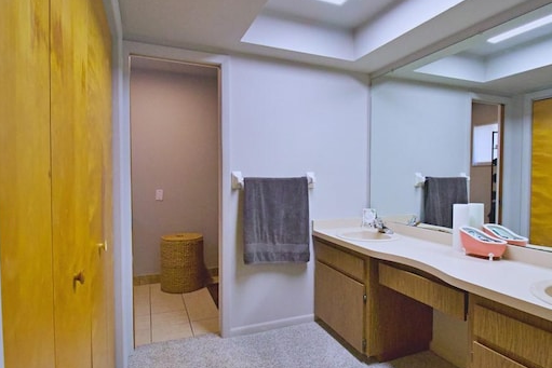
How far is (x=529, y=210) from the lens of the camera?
6.04 ft

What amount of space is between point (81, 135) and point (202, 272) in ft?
9.15

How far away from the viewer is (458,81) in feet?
7.78

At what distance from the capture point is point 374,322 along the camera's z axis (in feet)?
6.78

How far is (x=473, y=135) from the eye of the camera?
91.1 inches

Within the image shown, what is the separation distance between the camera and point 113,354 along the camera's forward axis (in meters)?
1.98

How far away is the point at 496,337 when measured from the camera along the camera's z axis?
4.13ft

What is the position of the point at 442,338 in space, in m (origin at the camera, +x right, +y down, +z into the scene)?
(1.17, 1.08, 2.17)

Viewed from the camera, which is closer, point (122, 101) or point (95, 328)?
point (95, 328)

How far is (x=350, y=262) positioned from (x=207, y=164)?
93.7 inches

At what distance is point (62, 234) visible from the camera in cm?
85

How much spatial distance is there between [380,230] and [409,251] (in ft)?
2.20

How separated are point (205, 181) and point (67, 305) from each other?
318cm

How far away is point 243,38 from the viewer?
7.43 feet

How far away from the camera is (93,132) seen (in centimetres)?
132

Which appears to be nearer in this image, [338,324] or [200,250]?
[338,324]

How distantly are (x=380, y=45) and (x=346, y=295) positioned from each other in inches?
71.3

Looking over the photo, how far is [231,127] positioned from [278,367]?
5.62 ft

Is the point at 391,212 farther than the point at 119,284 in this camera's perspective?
Yes

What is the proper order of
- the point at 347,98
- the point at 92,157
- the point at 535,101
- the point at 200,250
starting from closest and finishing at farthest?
1. the point at 92,157
2. the point at 535,101
3. the point at 347,98
4. the point at 200,250

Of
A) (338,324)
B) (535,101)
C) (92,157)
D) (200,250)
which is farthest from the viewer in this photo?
(200,250)

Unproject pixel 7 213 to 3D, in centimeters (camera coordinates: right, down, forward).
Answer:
(-41, 5, 52)

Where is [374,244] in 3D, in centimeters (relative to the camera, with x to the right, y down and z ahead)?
(67, 41, 212)
